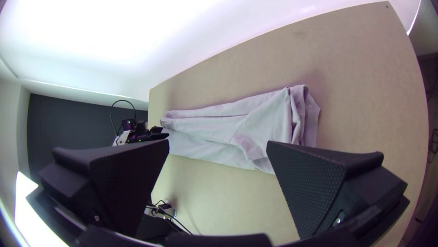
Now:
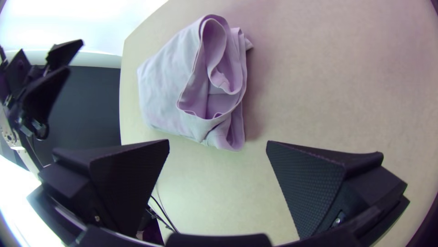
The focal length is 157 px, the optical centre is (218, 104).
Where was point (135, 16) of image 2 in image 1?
[162, 74]
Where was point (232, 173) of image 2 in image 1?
[244, 183]
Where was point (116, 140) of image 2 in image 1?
hidden
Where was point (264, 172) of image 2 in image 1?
[261, 179]
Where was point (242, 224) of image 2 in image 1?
[252, 218]
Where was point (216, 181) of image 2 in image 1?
[234, 190]
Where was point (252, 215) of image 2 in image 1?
[258, 209]
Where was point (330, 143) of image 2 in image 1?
hidden
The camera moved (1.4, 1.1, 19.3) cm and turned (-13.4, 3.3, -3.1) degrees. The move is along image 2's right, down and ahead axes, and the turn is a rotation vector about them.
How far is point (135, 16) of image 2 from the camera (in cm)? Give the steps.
Match in image 1: (162, 74)
Lens distortion: too large to triangulate
Estimated depth ~ 48.0 cm
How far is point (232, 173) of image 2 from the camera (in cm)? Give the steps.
Match in image 1: (244, 183)
Lens distortion: too large to triangulate
Estimated depth ~ 24.4 cm
